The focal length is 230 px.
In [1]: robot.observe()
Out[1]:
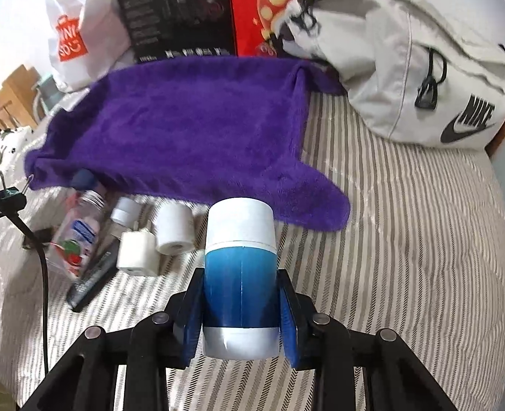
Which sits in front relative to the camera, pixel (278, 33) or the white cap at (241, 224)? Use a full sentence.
Between the white cap at (241, 224) and pixel (278, 33), the nearer to the camera turns out to be the white cap at (241, 224).

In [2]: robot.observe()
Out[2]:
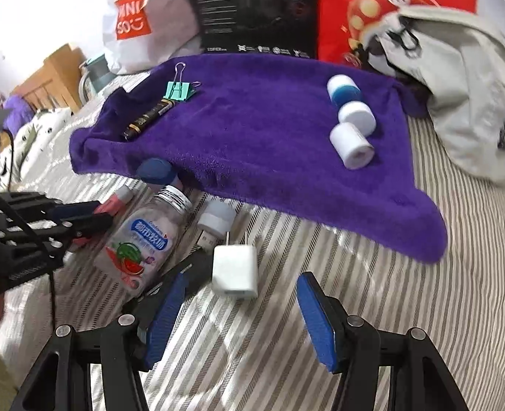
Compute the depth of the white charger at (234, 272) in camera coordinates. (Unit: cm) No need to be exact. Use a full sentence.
The range from the camera to the white charger at (234, 272) is 13 cm.

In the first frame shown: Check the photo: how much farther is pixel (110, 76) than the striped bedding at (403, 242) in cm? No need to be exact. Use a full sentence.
The difference in camera distance, pixel (110, 76) minus the striped bedding at (403, 242), is 13 cm.

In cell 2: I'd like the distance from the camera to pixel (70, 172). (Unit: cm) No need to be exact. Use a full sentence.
Seen from the camera, pixel (70, 172) lies at a depth of 24 cm.

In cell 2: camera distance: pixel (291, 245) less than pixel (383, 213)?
No

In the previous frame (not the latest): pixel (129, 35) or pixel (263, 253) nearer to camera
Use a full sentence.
Between pixel (129, 35) and pixel (263, 253), the one more in the foreground is pixel (263, 253).

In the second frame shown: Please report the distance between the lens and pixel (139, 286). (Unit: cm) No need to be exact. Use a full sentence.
The estimated depth of pixel (139, 286) from the camera is 13 cm.

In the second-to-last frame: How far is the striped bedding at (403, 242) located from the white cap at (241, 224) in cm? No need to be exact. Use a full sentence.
The estimated distance from the white cap at (241, 224) to the striped bedding at (403, 242) is 15 cm.

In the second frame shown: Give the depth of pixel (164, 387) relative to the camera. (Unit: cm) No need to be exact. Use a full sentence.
From where the picture was taken, pixel (164, 387) is about 11 cm away.

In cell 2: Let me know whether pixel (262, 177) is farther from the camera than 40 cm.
No

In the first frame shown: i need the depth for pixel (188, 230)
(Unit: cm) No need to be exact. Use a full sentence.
The distance between the lens and pixel (188, 230) is 16 cm.

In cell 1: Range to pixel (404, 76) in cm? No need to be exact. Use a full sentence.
From where the picture was taken, pixel (404, 76) is about 15 cm away.

